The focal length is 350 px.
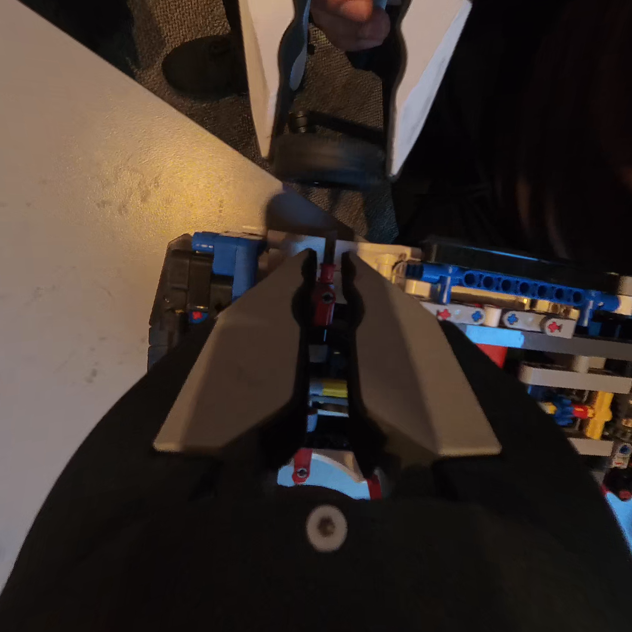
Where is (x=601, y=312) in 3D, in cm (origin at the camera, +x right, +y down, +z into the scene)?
(13.1, -0.3, 15.3)

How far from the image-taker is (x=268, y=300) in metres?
0.103

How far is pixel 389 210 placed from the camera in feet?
2.841

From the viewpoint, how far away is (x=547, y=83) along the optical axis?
236mm

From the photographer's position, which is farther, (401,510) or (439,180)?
(439,180)

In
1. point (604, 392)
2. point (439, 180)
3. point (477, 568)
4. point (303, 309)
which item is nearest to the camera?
point (477, 568)

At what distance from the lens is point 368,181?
0.126 meters

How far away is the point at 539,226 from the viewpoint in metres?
0.276

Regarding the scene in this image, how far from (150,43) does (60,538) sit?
2.996 ft

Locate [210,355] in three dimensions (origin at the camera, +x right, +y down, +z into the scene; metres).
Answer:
(-0.025, 0.009, 0.086)

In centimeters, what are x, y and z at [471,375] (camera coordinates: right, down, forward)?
(3.6, 1.3, 7.9)

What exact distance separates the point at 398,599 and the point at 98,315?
179mm

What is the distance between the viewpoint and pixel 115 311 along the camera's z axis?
17.8cm

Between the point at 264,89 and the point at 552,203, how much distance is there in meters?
0.242

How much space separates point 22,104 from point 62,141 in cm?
1.9

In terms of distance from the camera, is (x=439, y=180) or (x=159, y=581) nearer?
(x=159, y=581)

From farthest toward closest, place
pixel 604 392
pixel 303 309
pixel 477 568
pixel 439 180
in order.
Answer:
1. pixel 439 180
2. pixel 604 392
3. pixel 303 309
4. pixel 477 568

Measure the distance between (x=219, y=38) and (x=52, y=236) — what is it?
2.228ft

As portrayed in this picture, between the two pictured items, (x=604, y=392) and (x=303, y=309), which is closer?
(x=303, y=309)

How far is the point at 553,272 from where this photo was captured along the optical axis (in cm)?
13.8

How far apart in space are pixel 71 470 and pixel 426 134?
417 millimetres

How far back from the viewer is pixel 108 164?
15.8 cm

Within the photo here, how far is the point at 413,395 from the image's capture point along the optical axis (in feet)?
0.246
